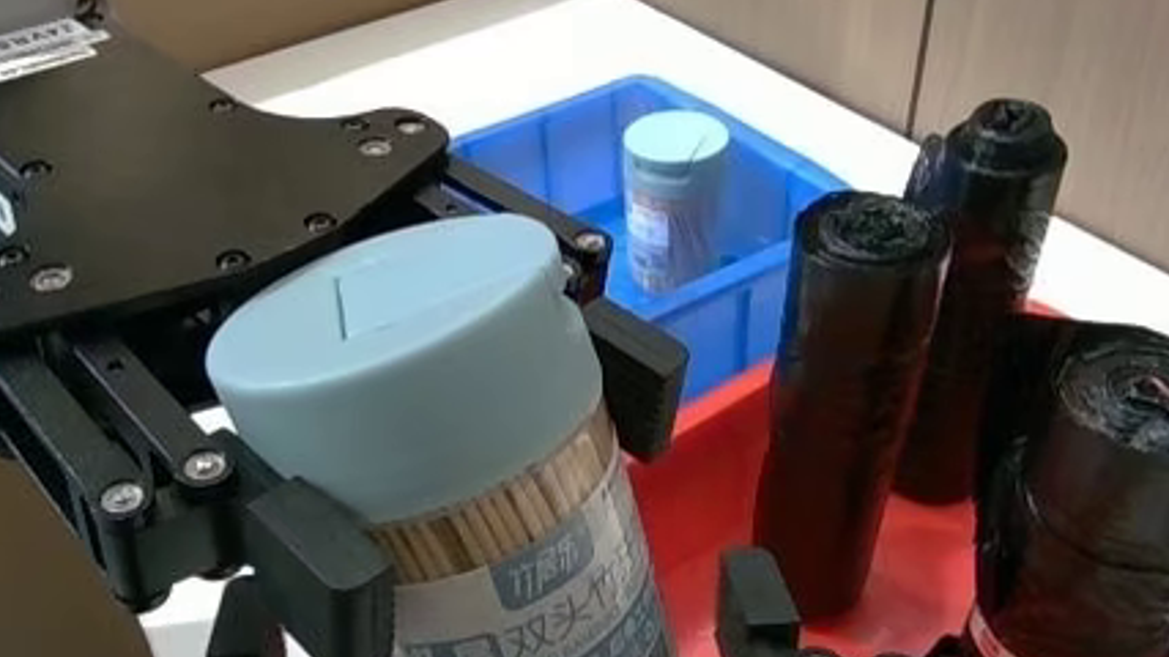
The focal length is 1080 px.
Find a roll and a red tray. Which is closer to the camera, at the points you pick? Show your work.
Roll: at (871, 250), depth ≈ 29.4 cm
Red tray: at (932, 557), depth ≈ 40.8 cm
Compare the depths: 29.4 < 40.8
Closer: roll
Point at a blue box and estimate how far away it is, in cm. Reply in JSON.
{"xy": [562, 151], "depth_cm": 58.5}
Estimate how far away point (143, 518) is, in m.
0.127
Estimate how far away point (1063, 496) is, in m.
0.254
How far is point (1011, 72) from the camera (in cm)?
57.6
